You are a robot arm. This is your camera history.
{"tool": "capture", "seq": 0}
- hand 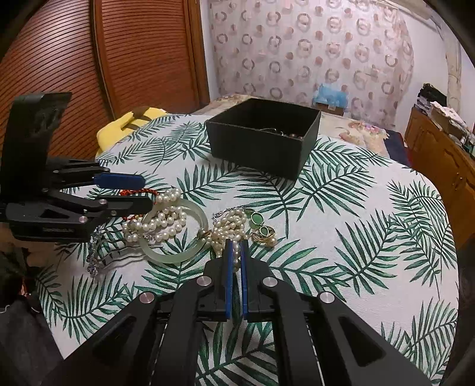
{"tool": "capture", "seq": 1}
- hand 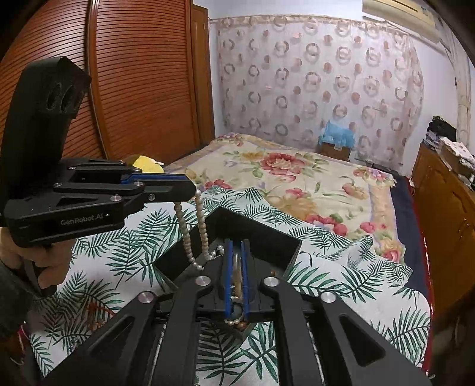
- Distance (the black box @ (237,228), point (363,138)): 1916 mm.
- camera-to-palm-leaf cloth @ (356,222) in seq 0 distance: 163 mm.
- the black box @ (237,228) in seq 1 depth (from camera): 253 mm.
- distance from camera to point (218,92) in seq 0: 2129 mm.
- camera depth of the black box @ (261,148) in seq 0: 204 mm.
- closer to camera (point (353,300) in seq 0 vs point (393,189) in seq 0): Point (353,300) in seq 0.
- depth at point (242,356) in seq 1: 146 mm.
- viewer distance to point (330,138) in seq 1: 1605 mm.
